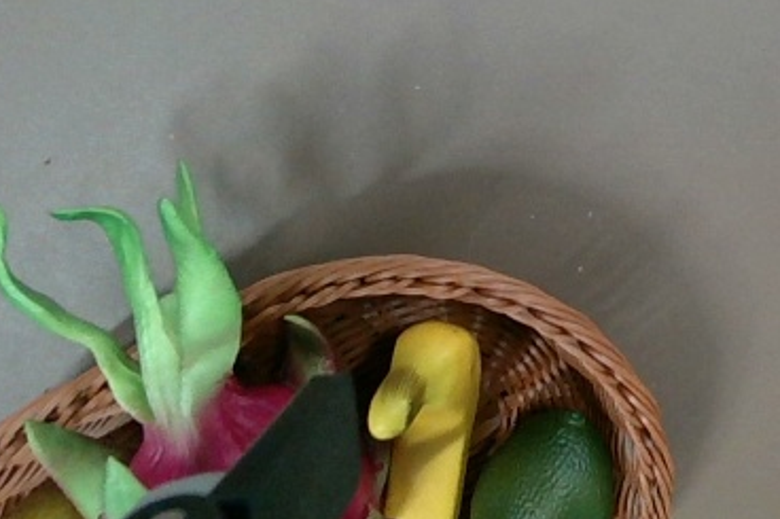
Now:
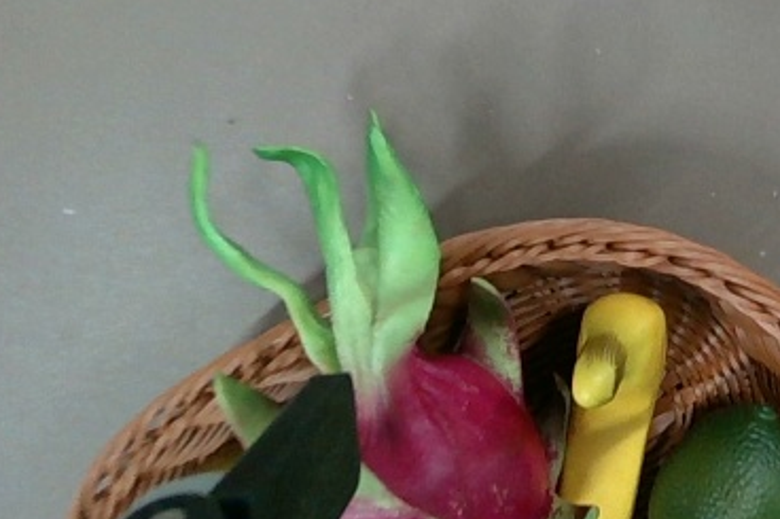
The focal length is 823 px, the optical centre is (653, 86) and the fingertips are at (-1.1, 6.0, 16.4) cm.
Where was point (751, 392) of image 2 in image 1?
[571, 396]
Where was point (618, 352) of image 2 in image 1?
[414, 384]
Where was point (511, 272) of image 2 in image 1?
[328, 305]
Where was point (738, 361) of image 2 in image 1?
[558, 368]
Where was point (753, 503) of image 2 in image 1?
[558, 502]
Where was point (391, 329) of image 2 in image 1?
[198, 374]
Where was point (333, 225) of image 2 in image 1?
[138, 278]
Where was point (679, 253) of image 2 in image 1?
[484, 284]
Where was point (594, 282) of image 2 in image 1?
[422, 303]
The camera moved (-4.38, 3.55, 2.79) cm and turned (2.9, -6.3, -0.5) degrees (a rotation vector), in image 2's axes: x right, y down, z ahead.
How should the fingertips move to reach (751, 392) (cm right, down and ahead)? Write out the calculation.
Same point in image 1: (571, 396)
Lens distortion: small
Corrected for the turn = (571, 396) rotated by (-2.9, 6.3, 0.5) degrees = (658, 442)
Shift in x = 658 - 751 = -93 px
Pixels from centre = 658 - 653 = 5 px
Depth = (focal length × move right - pixels from centre × move ahead) / shift = (823 × (-4.38) - 5 × 2.79) / (-93) = (-3604.74 - 13.95) / (-93) = -3618.69 / (-93) = 38.9 cm
Right of the camera = (x - centre x) × depth / focal length = (751 - 653) × 38.9 / 823 = 4.6 cm
Down from the camera = (y - centre y) × depth / focal length = (392 - 86) × 38.9 / 823 = 14.5 cm
Offset = (right, down, depth) - fingertips = (4.6, 14.5, 38.9) - (-1.1, 6.0, 16.4) = (5.7, 8.5, 22.5) cm
Would the fingertips close on that exact spot? no
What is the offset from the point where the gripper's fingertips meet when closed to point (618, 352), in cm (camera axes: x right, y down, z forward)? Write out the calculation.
Same point in image 1: (414, 384)
Lens distortion: small
Corrected for the turn = (414, 384) rotated by (-2.9, 6.3, 0.5) degrees = (503, 422)
Shift in x = 503 - 618 = -115 px
Pixels from centre = 503 - 653 = -150 px
Depth = (focal length × move right - pixels from centre × move ahead) / shift = (823 × (-4.38) - (-150) × 2.79) / (-115) = (-3604.74 - (-418.5)) / (-115) = -3186.24 / (-115) = 27.7 cm
Right of the camera = (x - centre x) × depth / focal length = (618 - 653) × 27.7 / 823 = -1.2 cm
Down from the camera = (y - centre y) × depth / focal length = (352 - 86) × 27.7 / 823 = 9.0 cm
Offset = (right, down, depth) - fingertips = (-1.2, 9.0, 27.7) - (-1.1, 6.0, 16.4) = (-0.1, 3.0, 11.3) cm
Would the fingertips close on that exact spot? no
